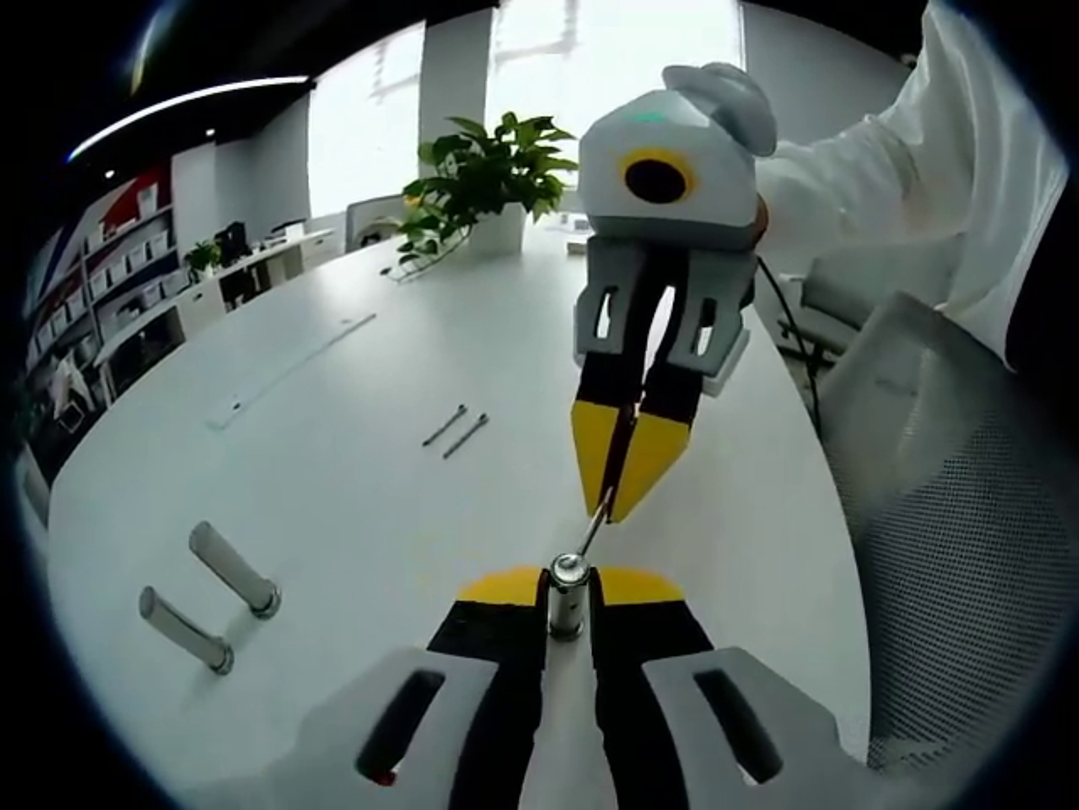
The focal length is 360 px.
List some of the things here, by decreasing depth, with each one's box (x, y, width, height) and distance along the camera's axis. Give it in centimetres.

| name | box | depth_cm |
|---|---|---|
| gray mesh chair | [344, 194, 64, 59] | 156.5 |
| green potted plant | [398, 113, 180, 157] | 64.3 |

